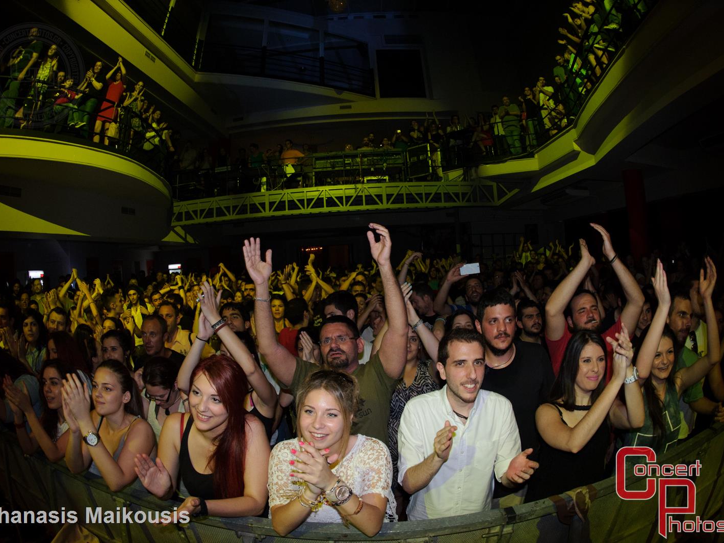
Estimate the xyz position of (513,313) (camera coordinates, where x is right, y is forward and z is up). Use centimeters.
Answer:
(87, 285, -24)

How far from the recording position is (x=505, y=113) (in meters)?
13.8

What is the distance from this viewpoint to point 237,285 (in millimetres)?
9378

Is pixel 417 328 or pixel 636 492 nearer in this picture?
pixel 636 492

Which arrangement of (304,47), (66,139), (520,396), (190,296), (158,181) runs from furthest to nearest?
(304,47) → (158,181) → (66,139) → (190,296) → (520,396)

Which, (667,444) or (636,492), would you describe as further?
(667,444)

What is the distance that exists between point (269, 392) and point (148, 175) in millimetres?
10475

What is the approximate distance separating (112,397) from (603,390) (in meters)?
2.33

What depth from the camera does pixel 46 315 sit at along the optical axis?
19.4 ft

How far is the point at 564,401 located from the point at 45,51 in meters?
14.2

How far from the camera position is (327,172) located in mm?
16010

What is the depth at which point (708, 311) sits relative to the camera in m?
3.18

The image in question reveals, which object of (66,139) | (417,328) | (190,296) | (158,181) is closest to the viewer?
(417,328)

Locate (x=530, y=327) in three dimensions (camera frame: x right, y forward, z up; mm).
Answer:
(1241, 3665, -409)

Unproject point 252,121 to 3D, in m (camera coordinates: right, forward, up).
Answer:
(-5.05, 22.77, 6.91)

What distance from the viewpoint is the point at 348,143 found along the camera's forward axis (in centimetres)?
2389

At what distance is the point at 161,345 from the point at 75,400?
6.52 ft

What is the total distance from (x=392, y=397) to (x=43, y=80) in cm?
932

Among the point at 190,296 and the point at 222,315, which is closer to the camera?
the point at 222,315

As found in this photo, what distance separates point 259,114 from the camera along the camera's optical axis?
22850mm

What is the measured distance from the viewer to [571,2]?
17.7m

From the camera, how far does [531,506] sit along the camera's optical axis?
6.06 ft

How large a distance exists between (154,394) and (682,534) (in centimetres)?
281
